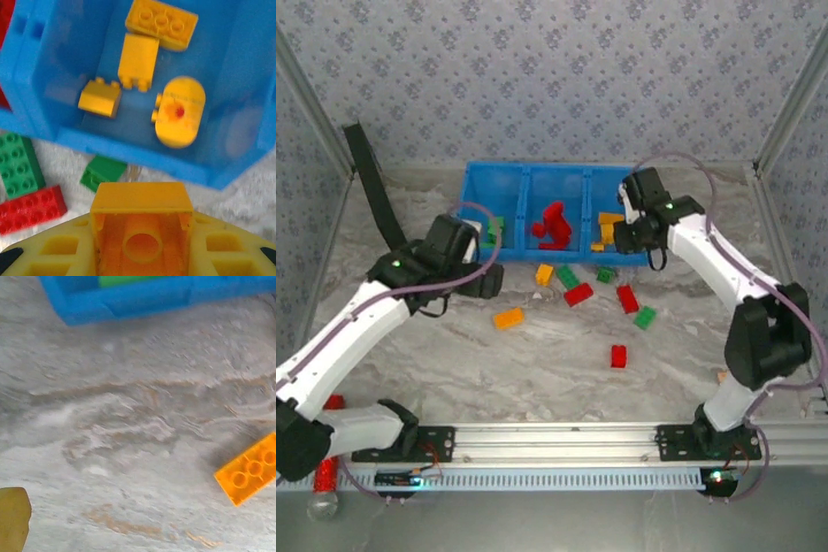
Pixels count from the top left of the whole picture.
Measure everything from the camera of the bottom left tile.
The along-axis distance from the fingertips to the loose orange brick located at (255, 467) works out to 0.14 meters.
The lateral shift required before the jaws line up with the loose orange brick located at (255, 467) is 0.06 meters to the right.
